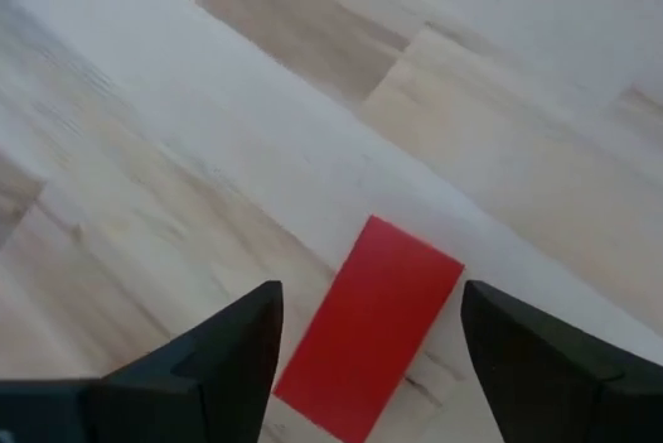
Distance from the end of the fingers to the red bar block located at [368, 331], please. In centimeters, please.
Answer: 1.1 cm
